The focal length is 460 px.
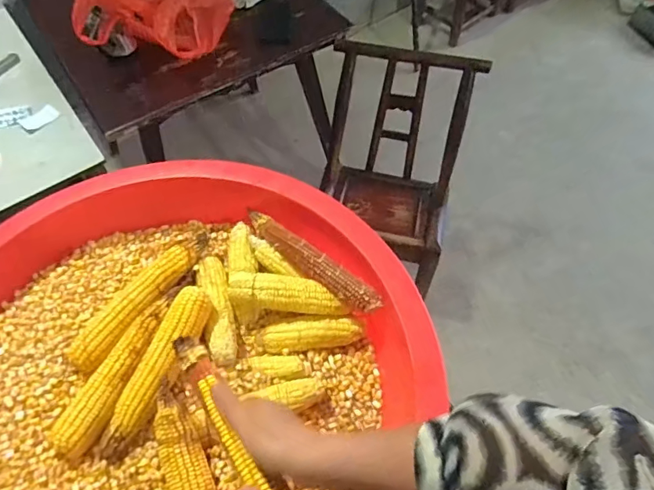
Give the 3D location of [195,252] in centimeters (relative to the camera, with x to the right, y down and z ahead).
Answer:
(-20.1, 1.1, 69.8)

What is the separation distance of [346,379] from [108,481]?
332 mm

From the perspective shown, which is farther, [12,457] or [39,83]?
[39,83]

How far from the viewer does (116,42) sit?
107.7 cm

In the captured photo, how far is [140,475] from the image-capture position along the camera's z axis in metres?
0.566

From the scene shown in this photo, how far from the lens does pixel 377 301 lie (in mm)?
609

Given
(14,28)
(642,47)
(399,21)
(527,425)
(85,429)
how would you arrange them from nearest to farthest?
(527,425)
(85,429)
(14,28)
(642,47)
(399,21)

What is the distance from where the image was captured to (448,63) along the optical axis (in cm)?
112.2

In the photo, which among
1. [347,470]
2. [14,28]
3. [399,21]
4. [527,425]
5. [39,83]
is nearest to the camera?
[527,425]

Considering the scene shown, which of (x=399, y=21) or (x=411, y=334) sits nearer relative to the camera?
(x=411, y=334)

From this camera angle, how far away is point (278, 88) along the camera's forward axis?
188.1 cm

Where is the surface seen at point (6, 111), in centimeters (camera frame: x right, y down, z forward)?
(-70.7, -29.2, 100.2)

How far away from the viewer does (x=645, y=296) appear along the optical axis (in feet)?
5.111

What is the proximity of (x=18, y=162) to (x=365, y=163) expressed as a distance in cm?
86.1

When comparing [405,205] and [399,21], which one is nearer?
[405,205]

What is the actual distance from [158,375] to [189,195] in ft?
1.393

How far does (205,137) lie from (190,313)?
1.450 m

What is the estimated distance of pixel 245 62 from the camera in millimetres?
1141

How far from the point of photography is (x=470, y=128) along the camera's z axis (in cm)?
230.5

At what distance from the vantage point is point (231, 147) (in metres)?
1.910

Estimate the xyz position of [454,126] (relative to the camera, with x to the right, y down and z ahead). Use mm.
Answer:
(318, -294, 1180)

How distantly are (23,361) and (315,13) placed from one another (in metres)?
1.068

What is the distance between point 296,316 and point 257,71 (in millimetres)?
713
